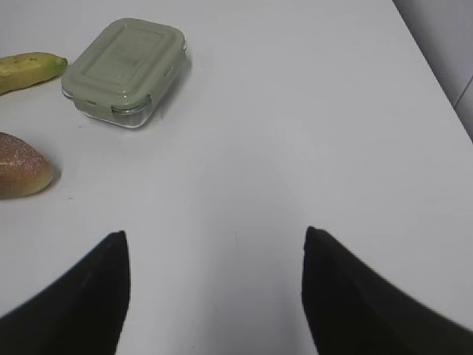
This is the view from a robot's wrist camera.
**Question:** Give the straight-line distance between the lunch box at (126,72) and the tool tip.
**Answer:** approx. 0.344 m

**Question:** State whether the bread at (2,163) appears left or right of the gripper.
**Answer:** left

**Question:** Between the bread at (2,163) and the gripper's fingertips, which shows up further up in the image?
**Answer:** the bread at (2,163)

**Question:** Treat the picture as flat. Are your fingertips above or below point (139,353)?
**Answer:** above

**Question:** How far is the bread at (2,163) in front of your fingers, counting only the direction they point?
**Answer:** approx. 0.240 m

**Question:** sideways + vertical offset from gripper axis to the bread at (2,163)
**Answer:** left by 0.191 m, down by 0.066 m

